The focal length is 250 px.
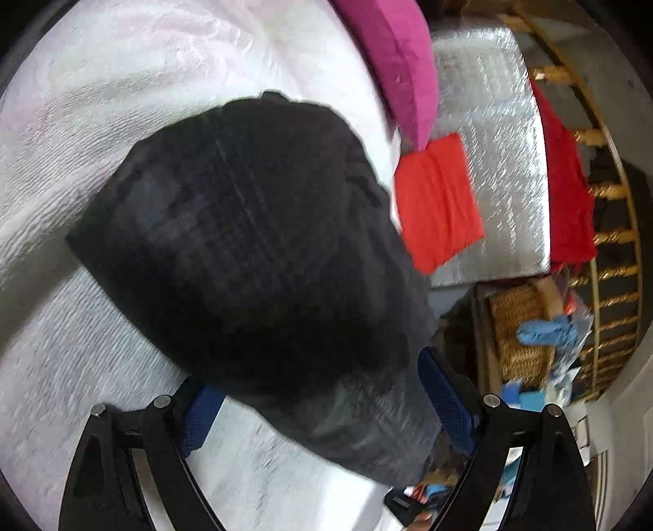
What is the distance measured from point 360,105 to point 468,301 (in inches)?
38.25

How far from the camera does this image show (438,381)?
8.6 centimetres

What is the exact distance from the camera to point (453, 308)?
107.0 cm

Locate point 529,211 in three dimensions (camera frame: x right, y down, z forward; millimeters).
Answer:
(750, -254, 670)

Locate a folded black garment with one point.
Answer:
(253, 245)

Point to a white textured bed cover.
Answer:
(82, 143)

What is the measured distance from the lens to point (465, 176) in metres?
0.68

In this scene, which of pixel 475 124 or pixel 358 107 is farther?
pixel 475 124

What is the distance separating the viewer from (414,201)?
0.63m

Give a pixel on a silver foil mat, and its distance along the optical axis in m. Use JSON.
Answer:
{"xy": [502, 123], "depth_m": 0.537}

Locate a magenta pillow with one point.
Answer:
(396, 61)

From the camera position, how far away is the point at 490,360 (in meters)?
0.68

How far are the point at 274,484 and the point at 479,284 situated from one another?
3.511 feet

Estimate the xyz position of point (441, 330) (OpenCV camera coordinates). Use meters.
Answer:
(0.557, 0.241, 1.102)

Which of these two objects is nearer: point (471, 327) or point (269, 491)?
point (269, 491)

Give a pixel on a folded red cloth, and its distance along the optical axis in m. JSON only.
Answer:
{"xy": [439, 204], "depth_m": 0.672}

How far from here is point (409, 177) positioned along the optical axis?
60.0 cm

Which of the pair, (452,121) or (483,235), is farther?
(483,235)

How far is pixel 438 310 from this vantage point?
1111mm

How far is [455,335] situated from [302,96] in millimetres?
1154

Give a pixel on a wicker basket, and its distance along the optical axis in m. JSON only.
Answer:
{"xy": [514, 310], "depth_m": 0.687}

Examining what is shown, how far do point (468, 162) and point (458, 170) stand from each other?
7.5 centimetres

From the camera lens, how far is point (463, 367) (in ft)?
3.24
